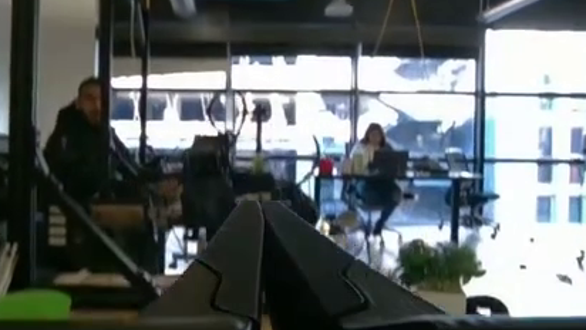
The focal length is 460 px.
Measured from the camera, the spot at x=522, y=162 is 180.3 inches away.
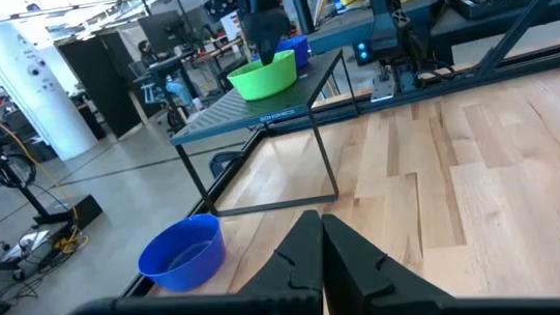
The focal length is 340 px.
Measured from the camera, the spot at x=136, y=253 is 93.2 inches away.
